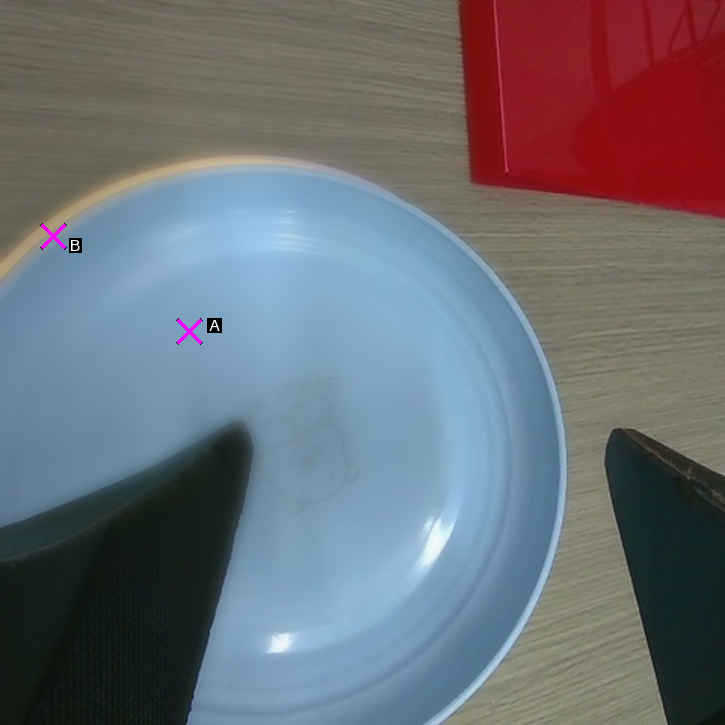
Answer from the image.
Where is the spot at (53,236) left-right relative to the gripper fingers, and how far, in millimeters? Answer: Left 113 mm
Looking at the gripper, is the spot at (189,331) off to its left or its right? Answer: Left
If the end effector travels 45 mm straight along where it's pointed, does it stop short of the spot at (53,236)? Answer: Yep
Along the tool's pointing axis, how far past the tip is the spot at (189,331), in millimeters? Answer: Approx. 64 mm
